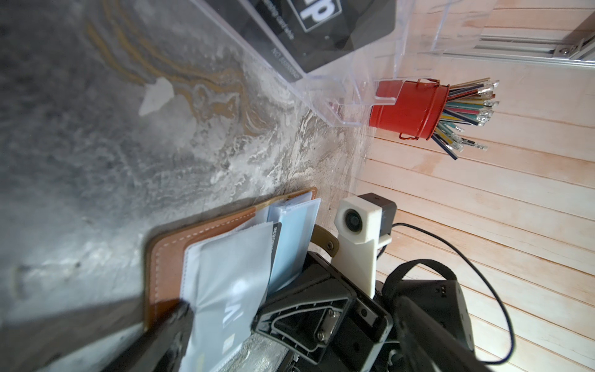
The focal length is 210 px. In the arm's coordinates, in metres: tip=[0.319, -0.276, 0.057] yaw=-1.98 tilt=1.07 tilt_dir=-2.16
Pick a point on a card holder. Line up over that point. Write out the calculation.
Card holder: at (167, 257)
Where the gripper would land: (224, 273)
Gap right in the image ≈ -0.019 m
Gap up in the image ≈ 0.030 m
Image right, in the arm's axes = (cos(yaw), sin(yaw)) = (cos(-1.98), sin(-1.98)) = (-0.398, -0.917)
Image up, in the arm's axes = (-sin(yaw), cos(yaw)) = (0.917, -0.398)
Move = gap right × image right + gap up × image up = -0.019 × (-0.398, -0.917) + 0.030 × (0.917, -0.398) = (0.035, 0.005) m
Goal = tip + move = (0.319, -0.276) + (0.035, 0.005) = (0.354, -0.271) m
Distance to move = √(0.035² + 0.005²) = 0.035 m
Lined up to begin with (within 0.02 m)? 0.035 ≥ 0.02, so no
